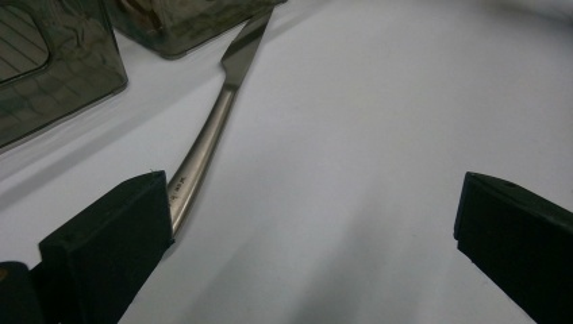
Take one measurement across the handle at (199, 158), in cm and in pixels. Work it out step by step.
Actual span ≈ 1.2 cm
Edge pixels: (188, 153), (209, 163)
Apparent span = √((209 - 188)² + (163 - 153)²) = 23 px
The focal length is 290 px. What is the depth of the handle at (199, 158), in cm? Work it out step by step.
Distance = focal length · actual span / apparent span = 290 · 1.2 / 23 = 15.1 cm
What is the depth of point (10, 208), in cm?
12.9
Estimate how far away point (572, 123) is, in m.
0.227
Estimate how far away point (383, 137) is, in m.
0.190
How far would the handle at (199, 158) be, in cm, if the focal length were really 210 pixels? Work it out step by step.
Distance = focal length · actual span / apparent span = 210 · 1.2 / 23 = 11.0 cm
